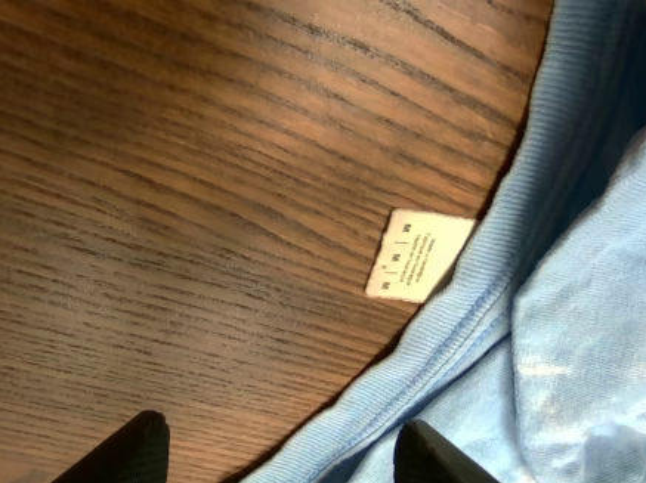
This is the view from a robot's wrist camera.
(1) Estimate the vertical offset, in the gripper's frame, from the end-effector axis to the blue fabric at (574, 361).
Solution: down: 2.3 centimetres
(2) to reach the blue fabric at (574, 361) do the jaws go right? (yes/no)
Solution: yes
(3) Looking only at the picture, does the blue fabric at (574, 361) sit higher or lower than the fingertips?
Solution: higher
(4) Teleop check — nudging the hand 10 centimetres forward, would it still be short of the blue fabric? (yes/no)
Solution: no
